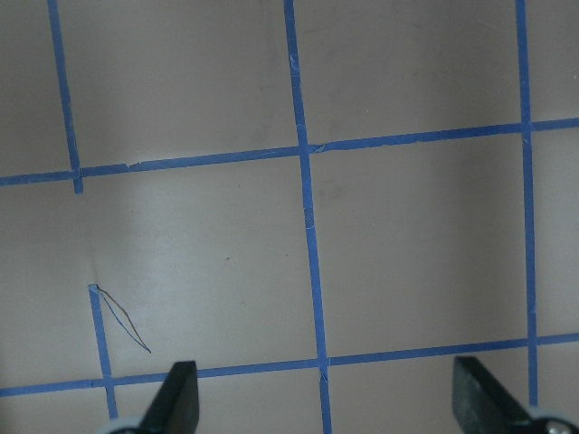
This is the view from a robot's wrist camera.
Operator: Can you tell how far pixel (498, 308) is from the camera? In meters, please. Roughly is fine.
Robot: The depth is 0.47 m.
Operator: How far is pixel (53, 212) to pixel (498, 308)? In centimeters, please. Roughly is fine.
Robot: Somewhere around 51 cm.
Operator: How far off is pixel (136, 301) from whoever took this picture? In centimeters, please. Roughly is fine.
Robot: 47 cm.
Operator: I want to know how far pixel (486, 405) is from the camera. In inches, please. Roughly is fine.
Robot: About 5 in from the camera.
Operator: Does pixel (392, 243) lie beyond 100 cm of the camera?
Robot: No.
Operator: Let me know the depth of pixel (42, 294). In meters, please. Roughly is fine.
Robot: Maybe 0.47 m.
